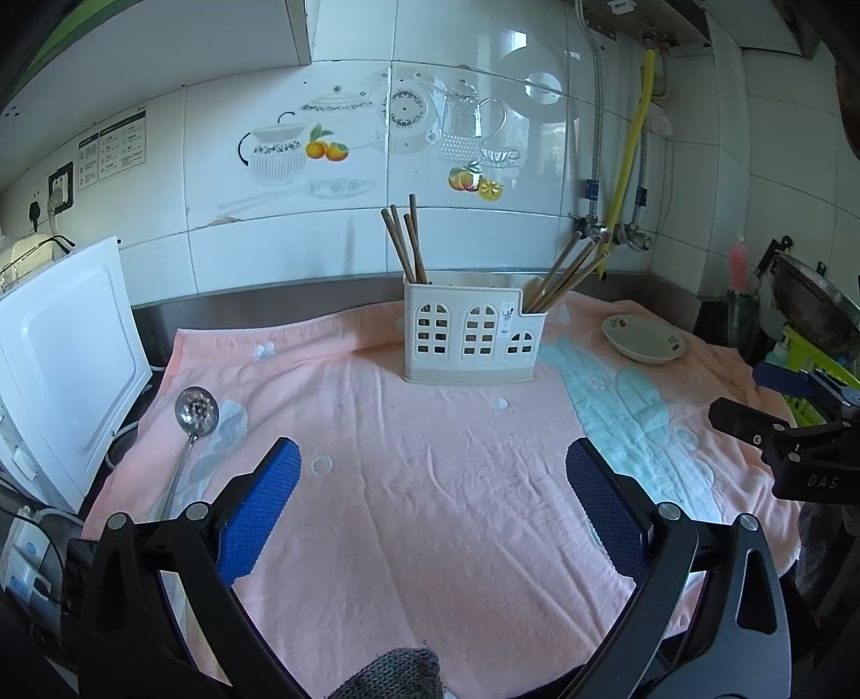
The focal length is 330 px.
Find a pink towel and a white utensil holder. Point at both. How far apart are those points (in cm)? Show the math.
Pink towel: at (434, 520), depth ≈ 26.9 cm
White utensil holder: at (470, 333), depth ≈ 42.7 cm
Gap across the image ≈ 18.0 cm
Depth gap = 42.7 - 26.9 = 15.8 cm
Straight-line distance = √(gap across the image² + depth gap²) = √(18.0² + 15.8²) = 24.0 cm
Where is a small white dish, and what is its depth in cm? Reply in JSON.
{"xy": [646, 341], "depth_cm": 58.1}
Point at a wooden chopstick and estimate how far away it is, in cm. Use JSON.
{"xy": [395, 232], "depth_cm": 34.5}
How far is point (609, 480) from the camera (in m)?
0.08
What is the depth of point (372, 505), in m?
0.28
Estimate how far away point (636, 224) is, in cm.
57.6
